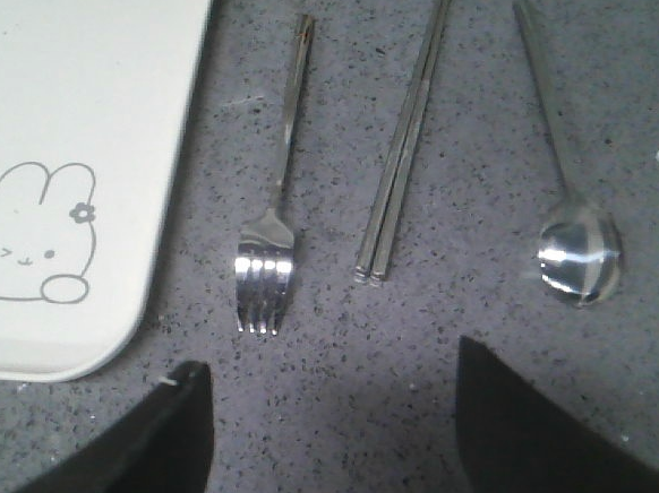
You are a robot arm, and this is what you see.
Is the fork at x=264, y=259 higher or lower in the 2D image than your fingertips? Higher
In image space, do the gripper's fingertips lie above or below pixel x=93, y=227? Below
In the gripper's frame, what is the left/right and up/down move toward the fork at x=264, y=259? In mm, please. Left 31 millimetres and down 20 millimetres
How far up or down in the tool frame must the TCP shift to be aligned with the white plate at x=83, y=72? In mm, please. Up 52 millimetres
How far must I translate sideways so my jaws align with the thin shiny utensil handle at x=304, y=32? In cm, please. Left 1.8 centimetres
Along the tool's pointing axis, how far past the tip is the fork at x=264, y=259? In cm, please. 12.8 centimetres
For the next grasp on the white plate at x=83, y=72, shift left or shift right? Left
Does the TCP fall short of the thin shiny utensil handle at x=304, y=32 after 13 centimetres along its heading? Yep
